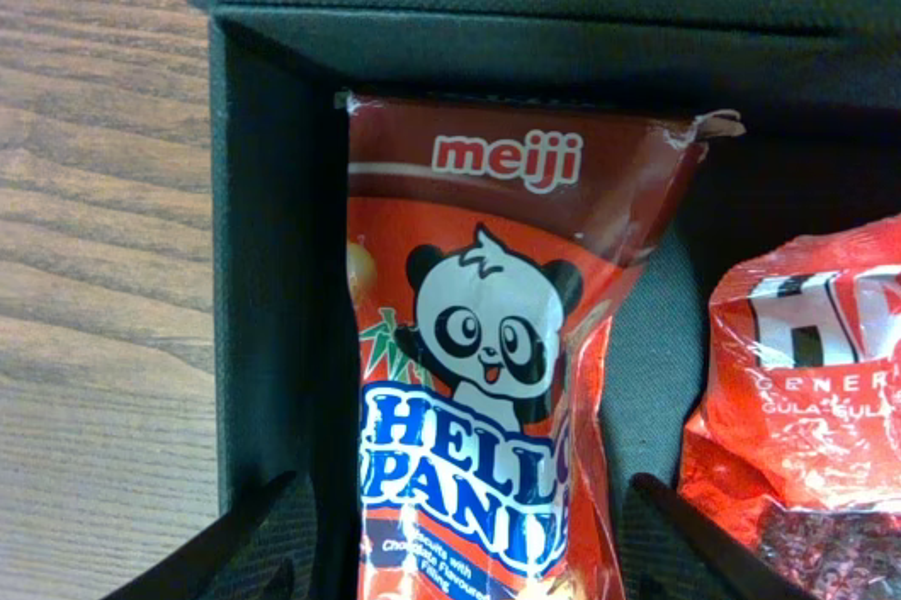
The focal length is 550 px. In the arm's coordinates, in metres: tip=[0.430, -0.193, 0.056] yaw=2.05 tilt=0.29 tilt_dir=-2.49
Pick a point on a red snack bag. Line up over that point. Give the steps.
Red snack bag: pixel (514, 201)
Going straight down, the gripper lands at: (458, 498)
Gap right in the image ≈ 0.008 m
Gap up in the image ≈ 0.051 m
Image right, in the arm's axes = (cos(yaw), sin(yaw)) = (cos(2.05), sin(2.05)) = (-0.461, 0.887)
Image up, in the arm's axes = (-sin(yaw), cos(yaw)) = (-0.887, -0.461)
Move = gap right · image right + gap up · image up = 0.008 · (-0.461, 0.887) + 0.051 · (-0.887, -0.461) = (-0.049, -0.016) m
Goal = tip + move = (0.430, -0.193) + (-0.049, -0.016) = (0.381, -0.209) m
Length of the move = √((-0.049)² + (-0.016)²) = 0.052 m
Lined up already (within 0.02 m)? 0.052 ≥ 0.02, so no
